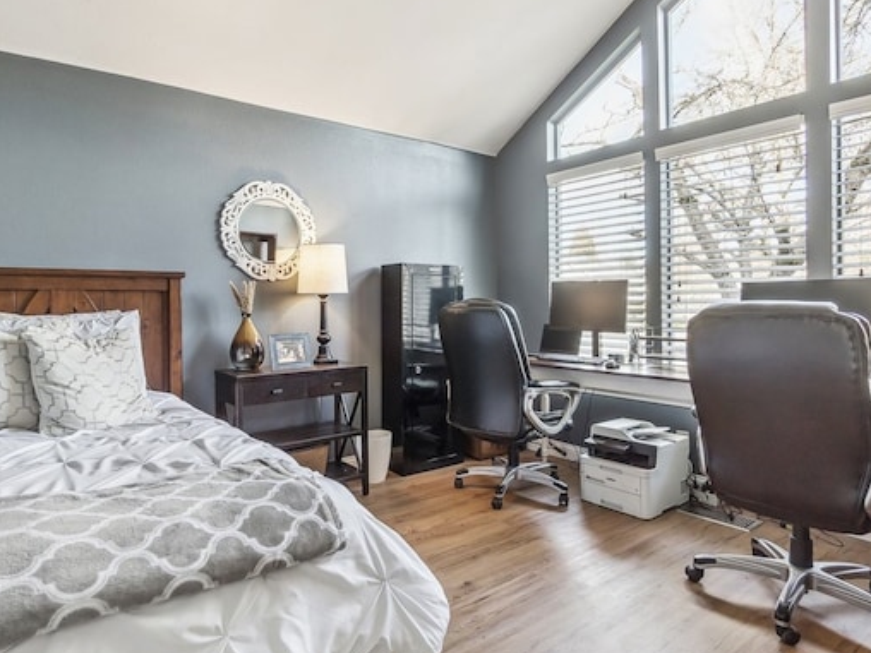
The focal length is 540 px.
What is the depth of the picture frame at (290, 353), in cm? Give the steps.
Edge pixels: (269, 351), (310, 351)
Physical size ≈ 25.0 cm
Apparent size = 310 - 269 = 41 px
Distance from the camera = focal length × physical size / apparent size = 540 × 25.0 / 41 = 329.3 cm
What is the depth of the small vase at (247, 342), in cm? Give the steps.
Edge pixels: (246, 312), (246, 371)
Physical size ≈ 33.4 cm
Apparent size = 371 - 312 = 59 px
Distance from the camera = focal length × physical size / apparent size = 540 × 33.4 / 59 = 305.7 cm
